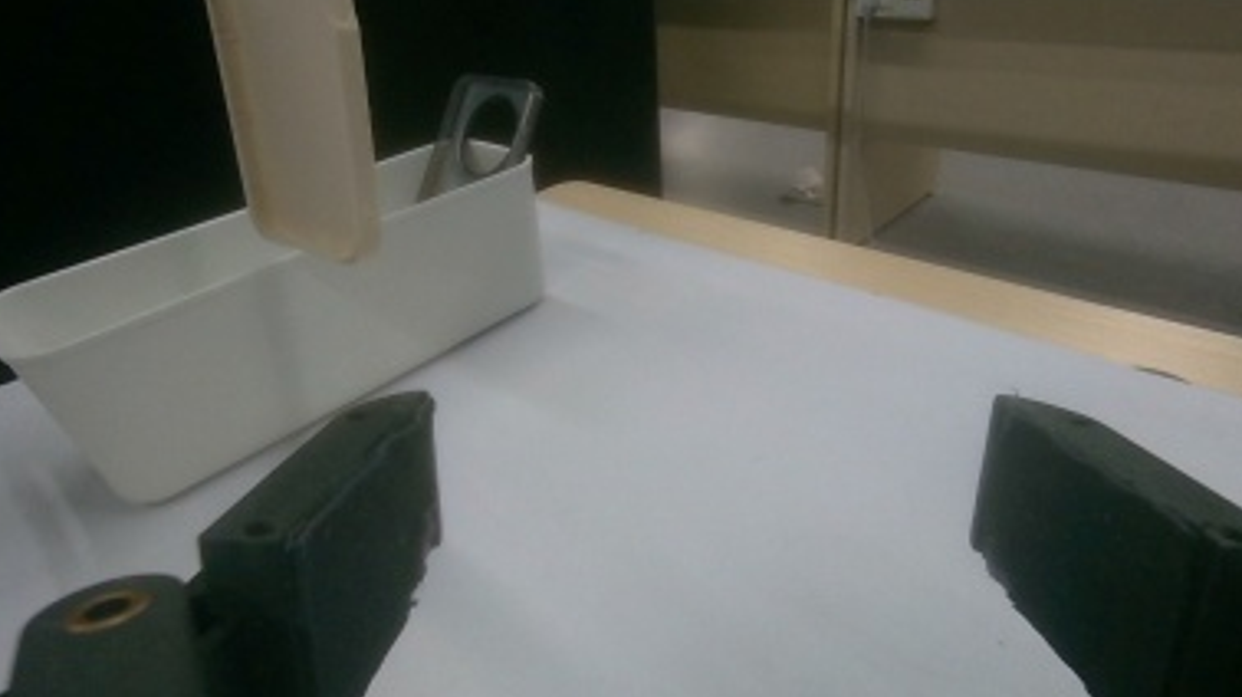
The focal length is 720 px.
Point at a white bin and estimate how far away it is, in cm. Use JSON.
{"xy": [192, 343], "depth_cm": 32.4}
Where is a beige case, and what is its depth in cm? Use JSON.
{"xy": [284, 27], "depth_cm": 28.1}
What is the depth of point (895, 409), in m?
0.353
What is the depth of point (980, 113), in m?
1.552
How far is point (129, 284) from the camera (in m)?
0.373
